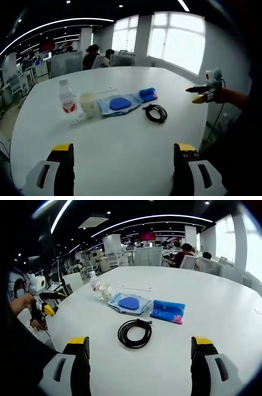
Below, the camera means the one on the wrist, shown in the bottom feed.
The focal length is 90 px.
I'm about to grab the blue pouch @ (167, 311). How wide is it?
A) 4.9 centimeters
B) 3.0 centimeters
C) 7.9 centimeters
C) 7.9 centimeters
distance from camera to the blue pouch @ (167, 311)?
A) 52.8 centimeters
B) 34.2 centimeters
B) 34.2 centimeters
